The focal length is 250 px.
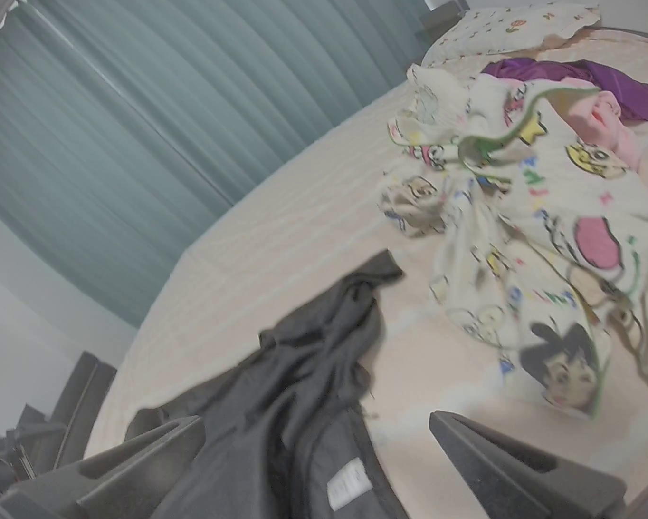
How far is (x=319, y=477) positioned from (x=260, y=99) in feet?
5.112

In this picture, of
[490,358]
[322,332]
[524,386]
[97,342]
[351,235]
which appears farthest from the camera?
[97,342]

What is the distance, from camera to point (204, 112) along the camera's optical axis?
3.984ft

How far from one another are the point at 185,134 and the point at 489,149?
157.9cm

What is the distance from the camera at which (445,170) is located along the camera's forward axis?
19.7 centimetres

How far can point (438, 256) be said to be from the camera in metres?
0.166

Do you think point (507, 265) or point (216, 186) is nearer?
point (507, 265)

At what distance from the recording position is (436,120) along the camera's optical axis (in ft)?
0.649

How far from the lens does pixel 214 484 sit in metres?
0.153

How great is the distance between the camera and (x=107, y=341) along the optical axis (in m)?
1.597

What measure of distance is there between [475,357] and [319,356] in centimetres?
11.0

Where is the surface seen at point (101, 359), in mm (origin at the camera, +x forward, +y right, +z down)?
(1473, -1871, 772)

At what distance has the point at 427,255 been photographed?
22.0 cm

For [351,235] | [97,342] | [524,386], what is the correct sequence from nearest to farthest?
[524,386] < [351,235] < [97,342]

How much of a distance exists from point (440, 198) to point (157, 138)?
1.643 meters

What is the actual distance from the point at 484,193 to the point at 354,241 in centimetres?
17.1

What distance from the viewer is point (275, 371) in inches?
7.65

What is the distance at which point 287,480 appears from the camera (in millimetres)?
129

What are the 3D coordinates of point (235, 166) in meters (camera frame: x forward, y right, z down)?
(1.410, -0.522, -0.573)

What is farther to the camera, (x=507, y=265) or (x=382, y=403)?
(x=382, y=403)

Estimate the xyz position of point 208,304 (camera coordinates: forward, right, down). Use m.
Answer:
(0.467, -0.237, 0.088)

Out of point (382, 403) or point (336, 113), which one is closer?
point (382, 403)

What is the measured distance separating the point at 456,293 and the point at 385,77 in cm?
157.0
